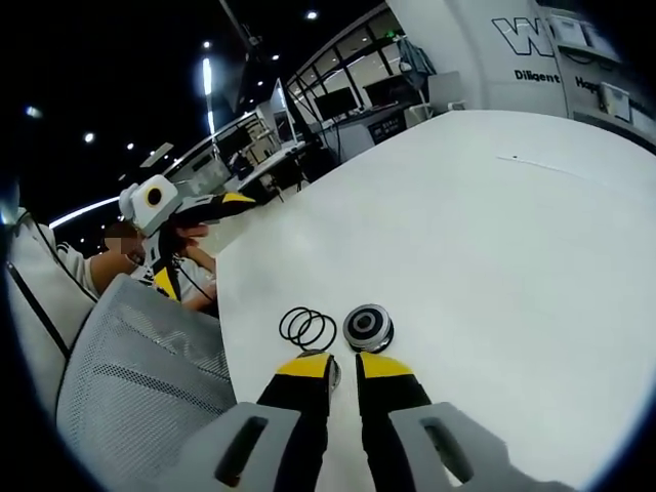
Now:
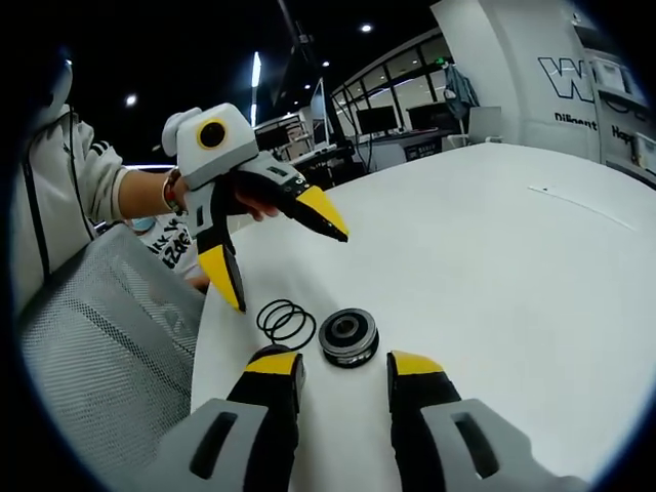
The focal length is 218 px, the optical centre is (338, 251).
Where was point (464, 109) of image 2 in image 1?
[422, 78]
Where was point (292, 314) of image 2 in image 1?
[311, 319]
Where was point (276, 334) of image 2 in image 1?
[302, 340]
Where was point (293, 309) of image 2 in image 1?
[310, 314]
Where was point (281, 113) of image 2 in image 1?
[238, 114]
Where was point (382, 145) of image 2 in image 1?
[346, 127]
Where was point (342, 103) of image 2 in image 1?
[298, 92]
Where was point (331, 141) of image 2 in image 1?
[298, 137]
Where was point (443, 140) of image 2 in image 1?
[405, 113]
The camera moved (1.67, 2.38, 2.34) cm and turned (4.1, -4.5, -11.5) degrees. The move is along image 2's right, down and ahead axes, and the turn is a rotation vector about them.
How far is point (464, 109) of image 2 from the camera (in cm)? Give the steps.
Same point in image 1: (422, 78)
Lens distortion: too large to triangulate
Estimated depth ≈ 160.0 cm
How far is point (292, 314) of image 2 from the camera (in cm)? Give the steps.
Same point in image 1: (311, 319)
Lens distortion: small
With the camera's turn undone = (311, 319) rotated by (-4.1, 4.5, 11.5) degrees = (313, 331)
Disparity in x = 313 - 292 = 21 px
Pixels from centre = 313 - 338 = -25 px
Depth = (focal length · move right - pixels from centre · move ahead) / disparity = (218 · 1.67 - (-25) · 2.34) / 21 = (364.06 - (-58.5)) / 21 = 422.56 / 21 = 20.1 cm
